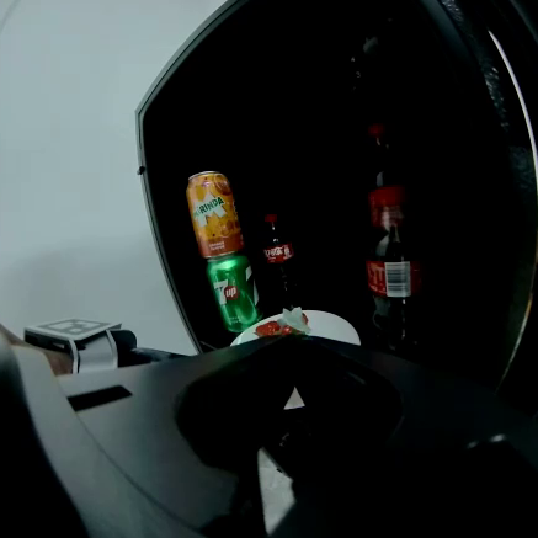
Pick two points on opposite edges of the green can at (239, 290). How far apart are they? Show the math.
True size ~ 5.7 cm
Edge pixels: (215, 299), (254, 286)
Size in the image = sqrt((254 - 215)**2 + (299 - 286)**2) = 41 px
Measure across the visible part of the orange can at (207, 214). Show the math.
True size ~ 5.6 cm
Edge pixels: (192, 219), (234, 208)
Size in the image = sqrt((234 - 192)**2 + (219 - 208)**2) = 43 px
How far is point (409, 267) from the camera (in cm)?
13.6
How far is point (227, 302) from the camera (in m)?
0.240
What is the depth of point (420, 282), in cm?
13.8
